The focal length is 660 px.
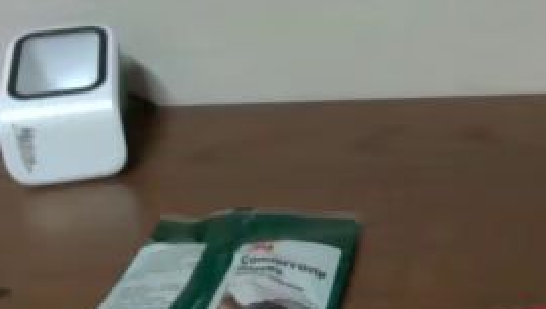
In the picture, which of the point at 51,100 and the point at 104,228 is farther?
the point at 51,100

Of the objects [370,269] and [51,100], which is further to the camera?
[51,100]

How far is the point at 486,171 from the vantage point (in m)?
0.47

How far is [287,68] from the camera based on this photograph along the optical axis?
592mm

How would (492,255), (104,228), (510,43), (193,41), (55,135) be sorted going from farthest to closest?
(193,41), (510,43), (55,135), (104,228), (492,255)

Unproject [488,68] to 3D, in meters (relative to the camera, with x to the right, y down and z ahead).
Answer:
(0.190, -0.076, 0.567)

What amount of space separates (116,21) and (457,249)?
36.1cm

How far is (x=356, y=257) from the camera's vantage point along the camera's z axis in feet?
1.31

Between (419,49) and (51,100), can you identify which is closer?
(51,100)

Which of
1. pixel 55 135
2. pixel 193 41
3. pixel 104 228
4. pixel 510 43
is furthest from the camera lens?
pixel 193 41

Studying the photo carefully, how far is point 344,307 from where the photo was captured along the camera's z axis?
36.1 centimetres

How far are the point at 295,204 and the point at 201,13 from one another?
0.689ft

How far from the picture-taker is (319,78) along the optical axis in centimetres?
59.1

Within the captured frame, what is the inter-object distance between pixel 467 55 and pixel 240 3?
20.0cm

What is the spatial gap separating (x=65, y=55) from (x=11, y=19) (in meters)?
0.11

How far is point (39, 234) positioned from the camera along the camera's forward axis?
460mm

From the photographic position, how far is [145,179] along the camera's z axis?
1.685 feet

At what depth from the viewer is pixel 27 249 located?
44.7cm

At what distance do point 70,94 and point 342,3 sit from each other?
0.749 feet

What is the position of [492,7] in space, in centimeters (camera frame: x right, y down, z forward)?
(18.5, -12.4, 54.3)

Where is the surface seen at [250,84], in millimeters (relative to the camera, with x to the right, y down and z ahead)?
(-18, -62, 604)

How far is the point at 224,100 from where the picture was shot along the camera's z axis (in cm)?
61.6

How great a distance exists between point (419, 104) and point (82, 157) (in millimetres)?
287
